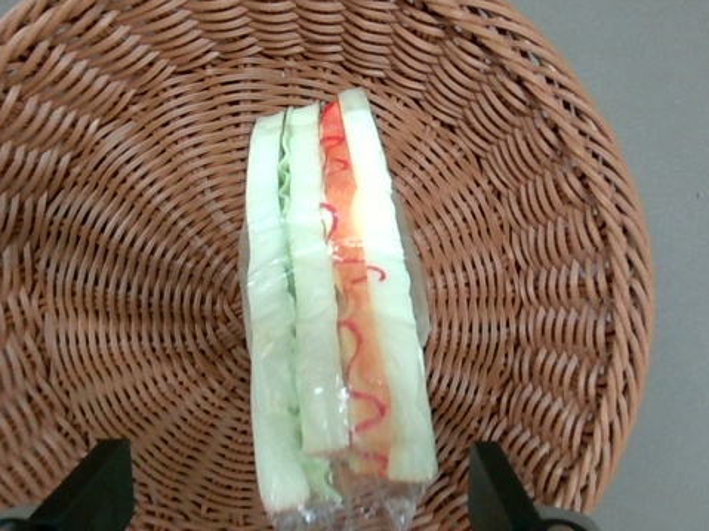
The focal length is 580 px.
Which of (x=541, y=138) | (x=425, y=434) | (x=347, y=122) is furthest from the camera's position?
(x=541, y=138)

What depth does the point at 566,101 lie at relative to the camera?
0.210 metres

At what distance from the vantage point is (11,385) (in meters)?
0.246

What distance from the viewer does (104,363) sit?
25.9 centimetres

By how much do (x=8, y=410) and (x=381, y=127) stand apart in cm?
20.0

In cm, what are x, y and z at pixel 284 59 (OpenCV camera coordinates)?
(-3.0, -8.8, 24.6)

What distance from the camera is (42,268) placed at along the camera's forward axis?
9.97 inches

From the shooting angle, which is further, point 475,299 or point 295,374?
point 475,299

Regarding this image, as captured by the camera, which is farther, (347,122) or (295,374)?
(347,122)

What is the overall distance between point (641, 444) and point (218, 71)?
0.267 meters

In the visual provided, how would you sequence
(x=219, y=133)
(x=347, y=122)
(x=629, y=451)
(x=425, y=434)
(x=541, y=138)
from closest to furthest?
(x=425, y=434), (x=347, y=122), (x=541, y=138), (x=219, y=133), (x=629, y=451)

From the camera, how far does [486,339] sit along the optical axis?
25.7 cm

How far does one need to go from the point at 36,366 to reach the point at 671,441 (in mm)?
305

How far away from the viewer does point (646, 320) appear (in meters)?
0.215

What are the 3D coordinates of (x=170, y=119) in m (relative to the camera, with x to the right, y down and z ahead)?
(-0.079, -0.063, 0.245)

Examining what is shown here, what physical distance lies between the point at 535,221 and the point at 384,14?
4.07 inches

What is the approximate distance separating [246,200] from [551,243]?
12.7 cm

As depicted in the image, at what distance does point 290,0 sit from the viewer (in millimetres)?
219

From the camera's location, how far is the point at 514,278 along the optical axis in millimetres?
258

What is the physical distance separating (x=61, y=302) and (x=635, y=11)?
0.291 m

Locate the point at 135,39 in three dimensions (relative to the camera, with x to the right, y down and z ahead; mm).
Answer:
(-85, -88, 220)

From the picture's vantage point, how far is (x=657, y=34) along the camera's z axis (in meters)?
0.262

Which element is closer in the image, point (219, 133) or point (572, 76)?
point (572, 76)
